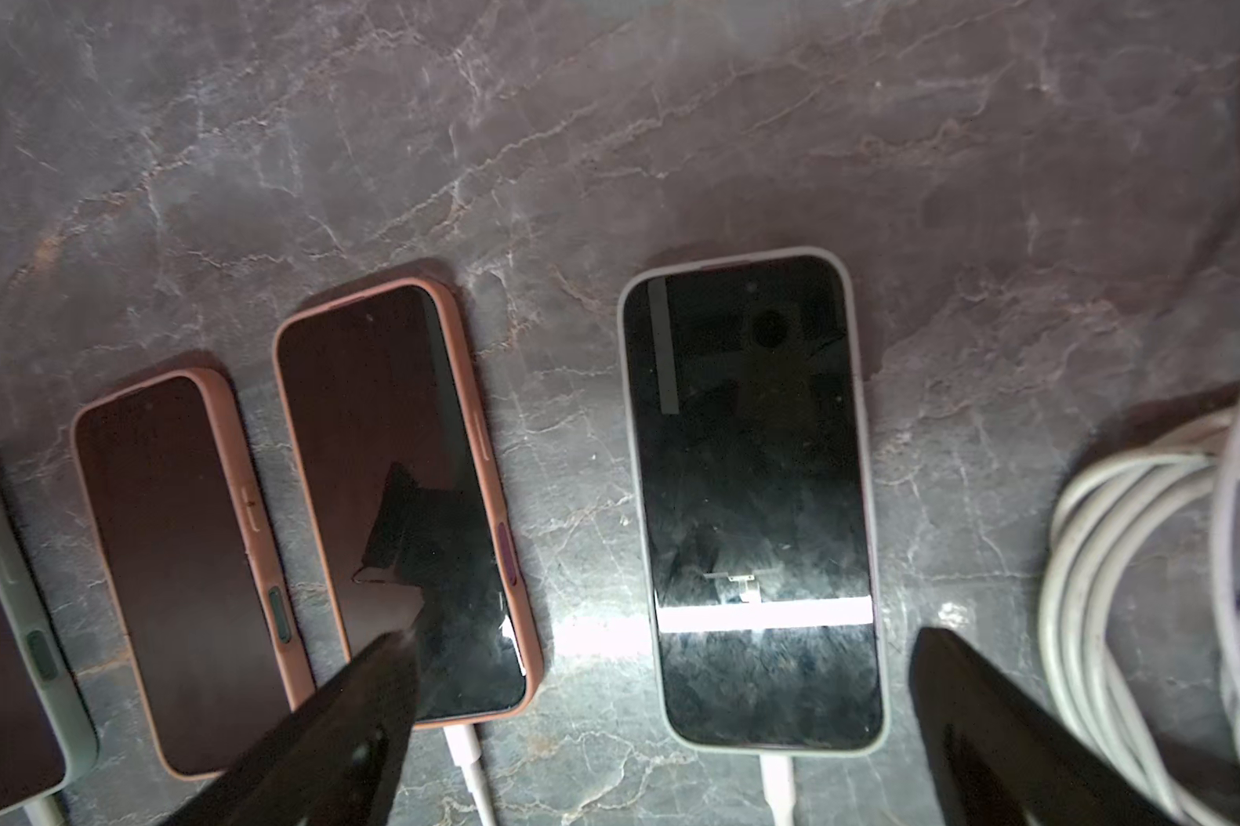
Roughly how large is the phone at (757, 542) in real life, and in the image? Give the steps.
Physical span: about 15.3 cm
Edges: (730, 258), (778, 750)
Span in pixels = sqrt((778 - 730)^2 + (750 - 258)^2) = 494 px
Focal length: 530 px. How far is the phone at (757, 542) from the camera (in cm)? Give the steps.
Distance = focal length * physical span / span in pixels = 530 * 15.3 / 494 = 16.4 cm
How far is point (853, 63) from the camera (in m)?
0.17
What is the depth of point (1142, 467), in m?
0.15
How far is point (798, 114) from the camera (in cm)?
17.2
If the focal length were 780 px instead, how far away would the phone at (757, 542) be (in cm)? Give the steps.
Distance = focal length * physical span / span in pixels = 780 * 15.3 / 494 = 24.2 cm
